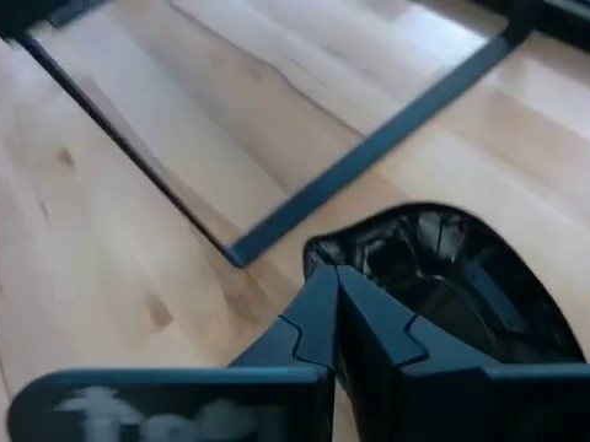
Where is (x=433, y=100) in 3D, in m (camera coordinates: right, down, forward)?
(0.082, -0.072, 0.234)

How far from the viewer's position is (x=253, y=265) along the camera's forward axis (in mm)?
209

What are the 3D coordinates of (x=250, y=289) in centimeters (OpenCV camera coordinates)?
(-2.2, 3.4, 20.3)

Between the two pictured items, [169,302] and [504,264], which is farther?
[169,302]

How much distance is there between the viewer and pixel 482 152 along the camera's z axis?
0.693ft

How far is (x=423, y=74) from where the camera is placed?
24.6 centimetres

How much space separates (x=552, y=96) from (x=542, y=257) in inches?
3.93

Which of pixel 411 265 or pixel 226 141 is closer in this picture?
pixel 411 265

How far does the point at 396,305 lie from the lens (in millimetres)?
81

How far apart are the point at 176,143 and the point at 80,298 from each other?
0.110 m

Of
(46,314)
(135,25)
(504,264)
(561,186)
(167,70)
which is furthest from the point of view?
(135,25)

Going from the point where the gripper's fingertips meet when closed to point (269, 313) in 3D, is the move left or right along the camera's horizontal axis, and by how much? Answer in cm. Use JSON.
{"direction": "left", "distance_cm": 2.6}

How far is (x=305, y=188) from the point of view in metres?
0.224

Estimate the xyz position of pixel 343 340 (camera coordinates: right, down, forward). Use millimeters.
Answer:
(11, 26, 88)

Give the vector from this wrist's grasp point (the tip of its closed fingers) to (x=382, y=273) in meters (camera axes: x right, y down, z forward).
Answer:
(0.023, 0.003, 0.055)

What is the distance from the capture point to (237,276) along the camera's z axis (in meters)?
0.208

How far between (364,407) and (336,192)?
0.151m

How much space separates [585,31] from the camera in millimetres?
220

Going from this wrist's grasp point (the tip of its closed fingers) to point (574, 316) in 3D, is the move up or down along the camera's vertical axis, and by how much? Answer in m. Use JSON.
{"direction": "down", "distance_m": 0.022}

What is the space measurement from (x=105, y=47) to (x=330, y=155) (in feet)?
0.753

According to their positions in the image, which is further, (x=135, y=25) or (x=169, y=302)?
(x=135, y=25)

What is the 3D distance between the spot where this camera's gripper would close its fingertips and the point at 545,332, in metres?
0.085

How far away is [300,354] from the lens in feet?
0.201

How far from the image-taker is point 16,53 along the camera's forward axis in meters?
0.358

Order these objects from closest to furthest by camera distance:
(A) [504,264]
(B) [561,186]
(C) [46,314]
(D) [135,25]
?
(A) [504,264] < (B) [561,186] < (C) [46,314] < (D) [135,25]

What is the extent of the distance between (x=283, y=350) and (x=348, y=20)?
27.8cm

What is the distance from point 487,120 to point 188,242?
0.180 m
